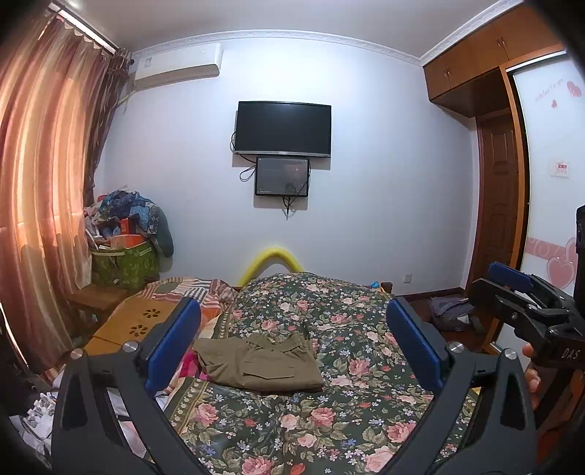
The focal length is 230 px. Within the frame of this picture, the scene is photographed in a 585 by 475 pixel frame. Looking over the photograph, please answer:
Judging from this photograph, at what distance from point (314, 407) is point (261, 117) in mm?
1730

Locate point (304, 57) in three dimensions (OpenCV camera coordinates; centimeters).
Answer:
(9.2, -156.1, 150.7)

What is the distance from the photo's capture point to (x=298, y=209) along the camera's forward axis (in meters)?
1.75

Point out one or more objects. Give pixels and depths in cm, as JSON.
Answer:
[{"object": "flowered bedspread", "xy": [366, 369], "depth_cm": 49.9}, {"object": "folded pants", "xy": [261, 365], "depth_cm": 46.0}]

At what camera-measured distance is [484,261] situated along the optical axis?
1.71m

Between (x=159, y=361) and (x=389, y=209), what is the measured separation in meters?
1.98

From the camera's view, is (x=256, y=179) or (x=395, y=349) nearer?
(x=395, y=349)

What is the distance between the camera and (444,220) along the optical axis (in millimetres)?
1894

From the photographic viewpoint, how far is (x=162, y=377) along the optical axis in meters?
0.07

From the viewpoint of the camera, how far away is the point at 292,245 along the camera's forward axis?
1.79m

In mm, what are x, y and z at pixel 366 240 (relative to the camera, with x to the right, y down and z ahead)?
(616, 44, 1846)

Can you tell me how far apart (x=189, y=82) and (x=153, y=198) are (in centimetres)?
107.3

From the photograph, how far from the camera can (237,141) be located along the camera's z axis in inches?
60.71

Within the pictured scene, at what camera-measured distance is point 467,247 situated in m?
1.99

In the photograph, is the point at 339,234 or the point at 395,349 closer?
the point at 395,349

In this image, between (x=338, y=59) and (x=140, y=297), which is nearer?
(x=140, y=297)

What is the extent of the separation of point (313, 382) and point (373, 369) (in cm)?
18.6

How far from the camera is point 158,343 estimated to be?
7.4 cm
